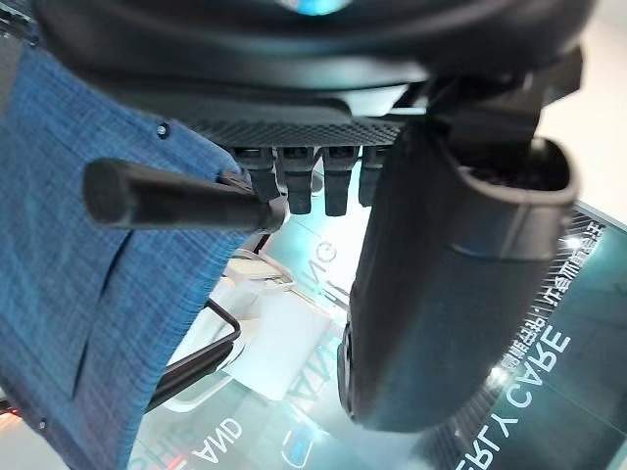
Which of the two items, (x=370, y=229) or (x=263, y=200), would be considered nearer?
(x=370, y=229)

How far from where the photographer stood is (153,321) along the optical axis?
0.258 m

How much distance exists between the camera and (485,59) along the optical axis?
0.138ft

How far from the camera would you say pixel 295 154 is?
125mm

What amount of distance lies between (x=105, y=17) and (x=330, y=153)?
0.087 metres

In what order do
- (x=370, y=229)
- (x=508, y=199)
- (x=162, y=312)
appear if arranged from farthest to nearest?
(x=162, y=312)
(x=370, y=229)
(x=508, y=199)

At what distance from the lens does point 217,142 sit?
0.078 metres

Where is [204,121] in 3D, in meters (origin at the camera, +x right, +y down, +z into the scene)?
(-0.026, -0.026, 0.062)

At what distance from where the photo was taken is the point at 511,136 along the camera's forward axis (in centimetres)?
4.6

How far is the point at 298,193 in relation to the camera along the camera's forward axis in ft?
0.476

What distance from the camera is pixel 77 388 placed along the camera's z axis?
0.984ft

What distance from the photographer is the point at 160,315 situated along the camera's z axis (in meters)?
0.256

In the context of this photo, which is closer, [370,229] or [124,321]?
[370,229]

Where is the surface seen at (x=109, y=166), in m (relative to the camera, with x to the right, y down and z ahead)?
(-0.078, -0.028, 0.107)

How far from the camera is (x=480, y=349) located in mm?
57

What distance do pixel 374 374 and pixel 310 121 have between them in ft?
0.189

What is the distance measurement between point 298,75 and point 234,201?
9.7 centimetres

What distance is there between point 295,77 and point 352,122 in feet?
0.060

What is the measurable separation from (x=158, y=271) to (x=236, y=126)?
0.776 ft

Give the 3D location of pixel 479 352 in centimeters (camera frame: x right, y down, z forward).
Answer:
(3.0, 2.1, 5.8)

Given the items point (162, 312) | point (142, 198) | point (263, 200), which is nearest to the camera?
point (142, 198)

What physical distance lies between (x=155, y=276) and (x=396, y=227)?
0.859 ft

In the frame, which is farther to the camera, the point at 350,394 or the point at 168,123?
the point at 168,123
